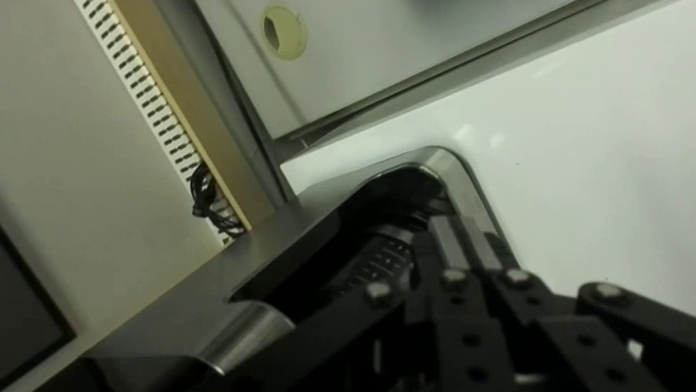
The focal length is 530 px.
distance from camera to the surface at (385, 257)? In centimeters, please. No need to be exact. about 41 centimeters
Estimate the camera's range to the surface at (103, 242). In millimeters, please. about 622 millimeters
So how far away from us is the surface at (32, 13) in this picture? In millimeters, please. about 629 millimeters
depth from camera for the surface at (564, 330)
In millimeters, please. about 102 millimeters
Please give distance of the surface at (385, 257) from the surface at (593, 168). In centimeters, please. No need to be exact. about 17 centimeters
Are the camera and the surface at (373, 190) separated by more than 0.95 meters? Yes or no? no
